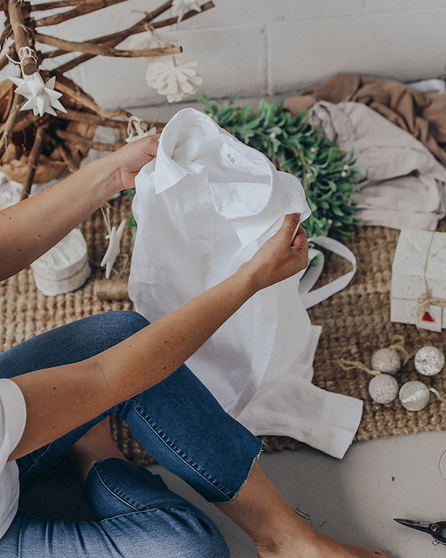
Looking at the eucalyptus garland at 297,159, how wide is it?
(A) 21 centimeters (B) 42 centimeters (C) 11 centimeters
-> (B) 42 centimeters
Looking at the hanging paper flower ornament at 174,76, how wide is it?
(A) 10 centimeters (B) 6 centimeters
-> (A) 10 centimeters
i need the depth for the white paper star ornament at 113,248
(A) 94 centimeters (B) 143 centimeters (C) 62 centimeters
-> (B) 143 centimeters
What's the overall length of the white paper star ornament at 113,248?
(A) 5 centimeters (B) 7 centimeters (C) 11 centimeters (D) 3 centimeters
-> (C) 11 centimeters
Tell me: the hanging paper flower ornament at 174,76 or the eucalyptus garland at 297,159, which is nearer the camera?
(A) the hanging paper flower ornament (B) the eucalyptus garland
-> (A) the hanging paper flower ornament
